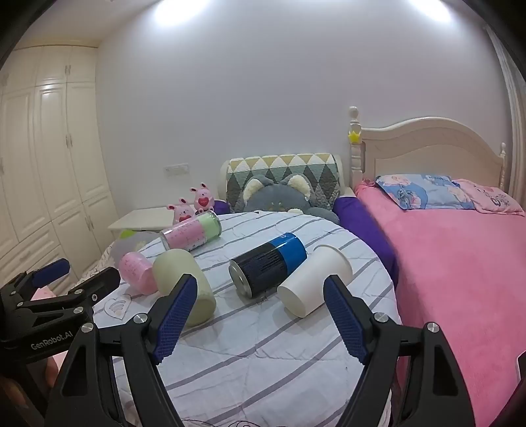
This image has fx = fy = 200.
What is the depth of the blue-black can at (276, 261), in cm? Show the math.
Physical size ≈ 12.0 cm
Edges: (233, 282), (304, 248)
Apparent size = sqrt((304 - 233)^2 + (282 - 248)^2) = 79 px
Distance from the camera = focal length * physical size / apparent size = 200 * 12.0 / 79 = 30.4 cm
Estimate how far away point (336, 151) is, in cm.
115.8
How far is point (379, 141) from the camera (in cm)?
102.4
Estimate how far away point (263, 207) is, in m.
1.024
